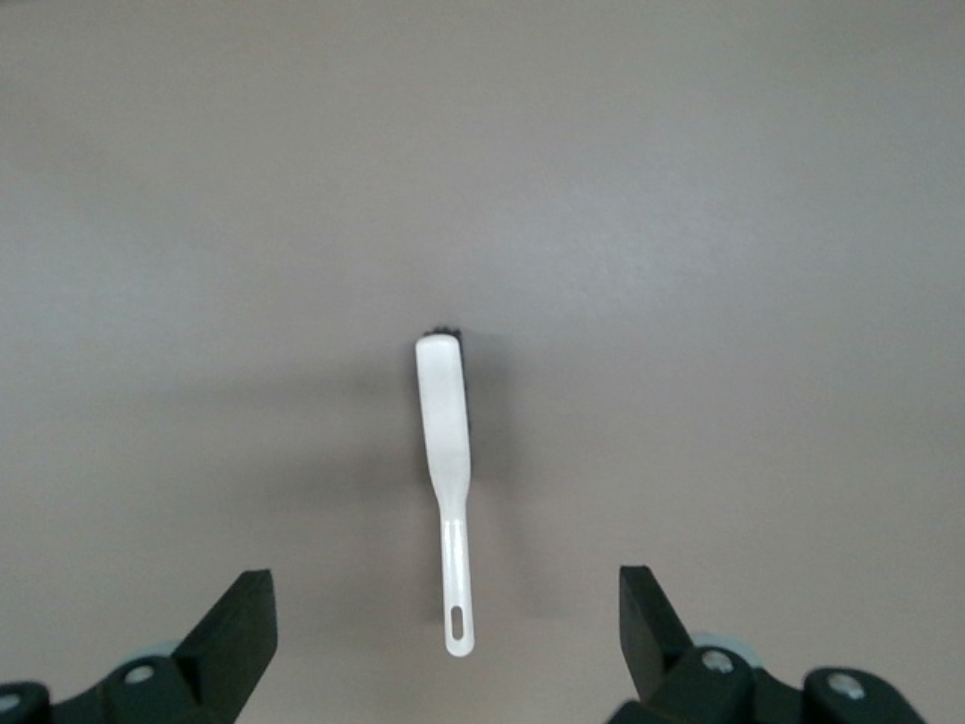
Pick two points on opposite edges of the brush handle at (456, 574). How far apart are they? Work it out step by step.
Actual size ≈ 11.5 cm
Edges: (454, 517), (460, 655)
Apparent size = √((460 − 454)² + (655 − 517)²) = 138 px
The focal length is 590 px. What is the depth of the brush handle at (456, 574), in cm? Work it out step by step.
Depth = focal length × actual size / apparent size = 590 × 11.5 / 138 = 49.2 cm
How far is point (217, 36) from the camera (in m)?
0.533
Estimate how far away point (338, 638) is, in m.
0.588
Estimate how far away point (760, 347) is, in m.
0.539
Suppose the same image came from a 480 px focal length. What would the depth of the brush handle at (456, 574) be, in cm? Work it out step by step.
Depth = focal length × actual size / apparent size = 480 × 11.5 / 138 = 40.0 cm
